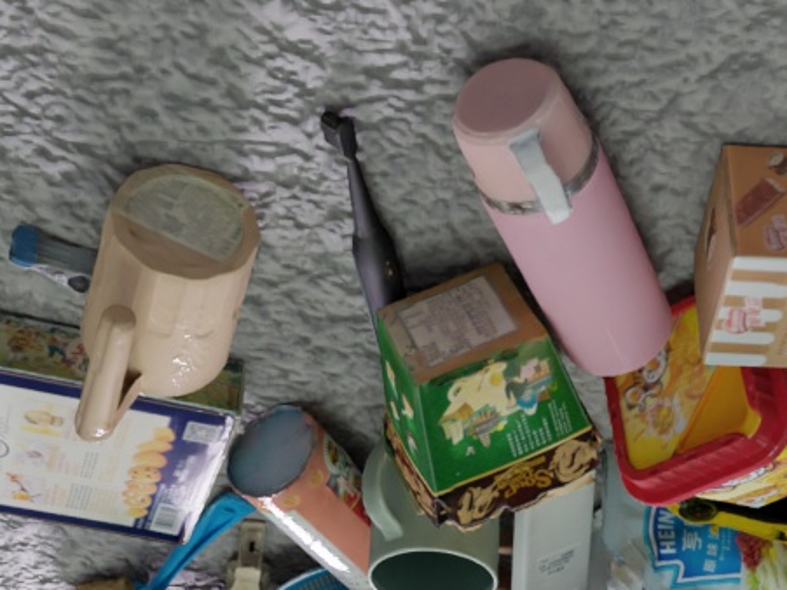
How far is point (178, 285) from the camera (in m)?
0.810
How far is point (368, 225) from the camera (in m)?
0.874
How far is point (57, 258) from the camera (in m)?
0.890
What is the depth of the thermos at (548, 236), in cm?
82.3
